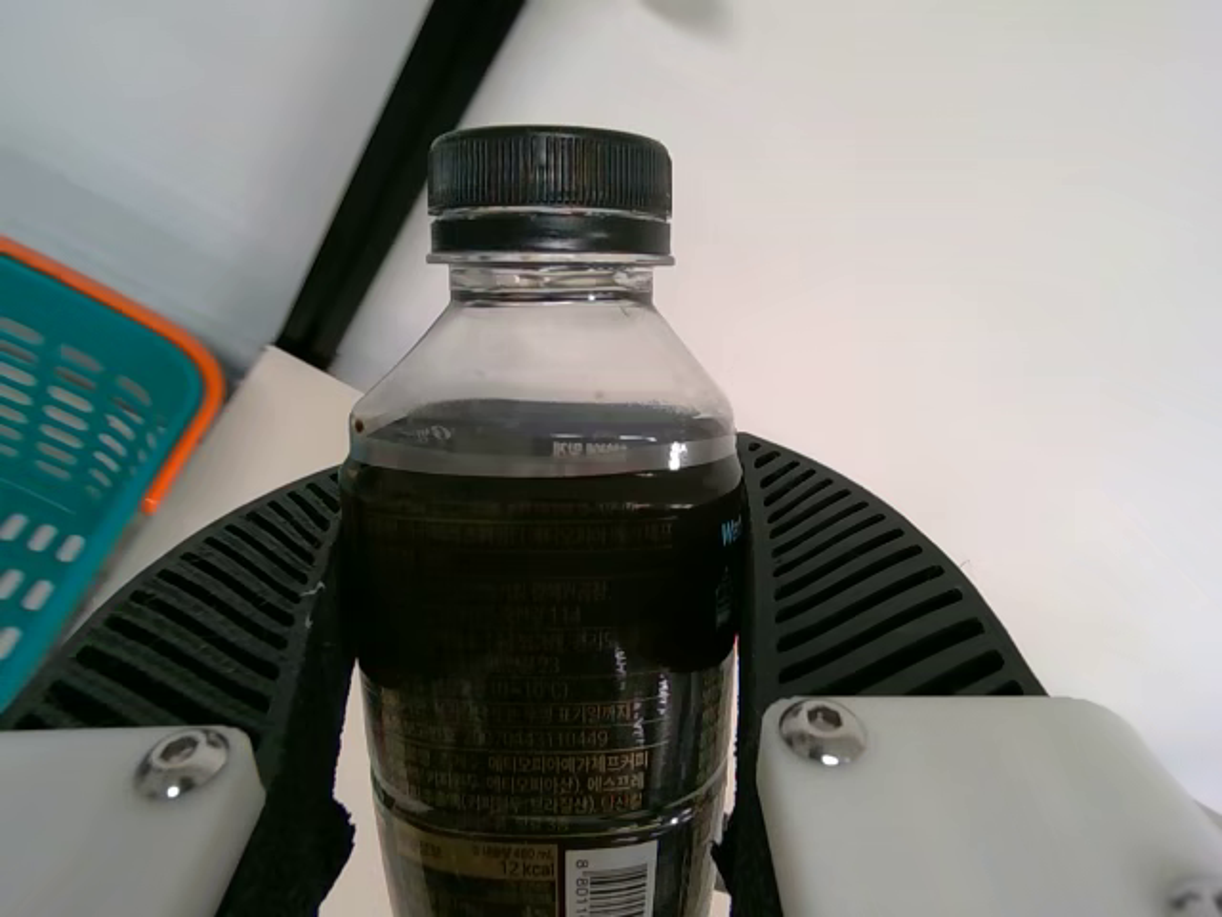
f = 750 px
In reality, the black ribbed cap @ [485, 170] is 1.6 cm wide.
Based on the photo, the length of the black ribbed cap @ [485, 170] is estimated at 3.5 cm.
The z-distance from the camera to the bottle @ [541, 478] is 9.3 cm.
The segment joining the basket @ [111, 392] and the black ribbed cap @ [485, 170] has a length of 43.7 cm.
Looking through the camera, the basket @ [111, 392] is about 43.6 cm away.
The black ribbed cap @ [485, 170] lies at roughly 10.0 cm from the camera.
